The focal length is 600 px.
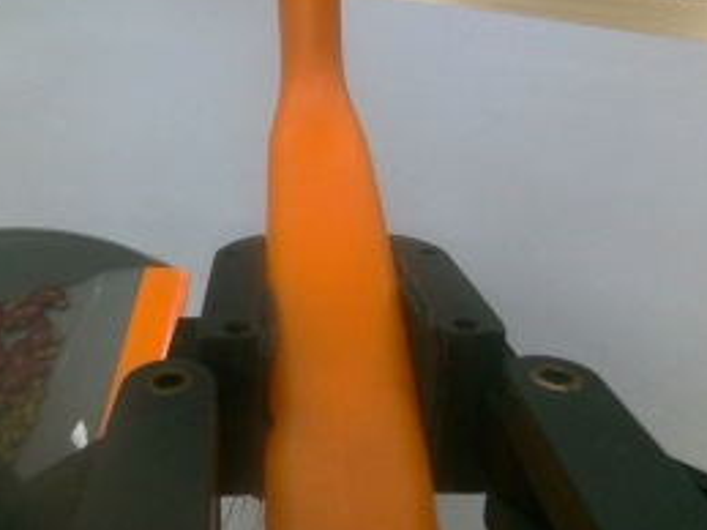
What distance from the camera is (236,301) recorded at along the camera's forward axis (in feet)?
0.278

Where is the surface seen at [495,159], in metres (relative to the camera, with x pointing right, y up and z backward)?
(0.059, 0.045, -0.260)

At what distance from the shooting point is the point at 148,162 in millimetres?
273

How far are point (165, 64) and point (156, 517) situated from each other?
0.336 meters

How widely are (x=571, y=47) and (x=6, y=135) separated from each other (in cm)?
30.2

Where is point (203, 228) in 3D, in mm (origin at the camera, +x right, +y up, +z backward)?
(-63, 15, -241)

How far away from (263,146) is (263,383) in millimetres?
212

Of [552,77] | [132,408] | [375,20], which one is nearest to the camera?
[132,408]

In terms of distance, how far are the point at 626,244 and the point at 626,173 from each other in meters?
0.040

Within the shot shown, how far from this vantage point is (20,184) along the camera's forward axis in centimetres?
26.8

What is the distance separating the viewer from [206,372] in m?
0.072

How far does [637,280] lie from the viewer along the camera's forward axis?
0.701ft

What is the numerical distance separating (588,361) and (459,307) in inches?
4.86

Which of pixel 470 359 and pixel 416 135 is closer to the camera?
pixel 470 359

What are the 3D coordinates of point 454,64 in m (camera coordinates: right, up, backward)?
(0.051, 0.104, -0.314)

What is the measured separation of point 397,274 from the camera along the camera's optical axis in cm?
10.1

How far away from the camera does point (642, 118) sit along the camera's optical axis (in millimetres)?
274

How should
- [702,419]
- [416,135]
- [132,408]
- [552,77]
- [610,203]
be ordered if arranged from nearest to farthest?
1. [132,408]
2. [702,419]
3. [610,203]
4. [416,135]
5. [552,77]

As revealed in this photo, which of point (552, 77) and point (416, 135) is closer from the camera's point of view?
point (416, 135)

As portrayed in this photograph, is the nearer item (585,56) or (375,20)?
(585,56)

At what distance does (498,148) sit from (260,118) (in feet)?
0.373

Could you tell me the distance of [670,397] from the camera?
0.184 meters

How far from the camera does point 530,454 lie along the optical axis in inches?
2.62
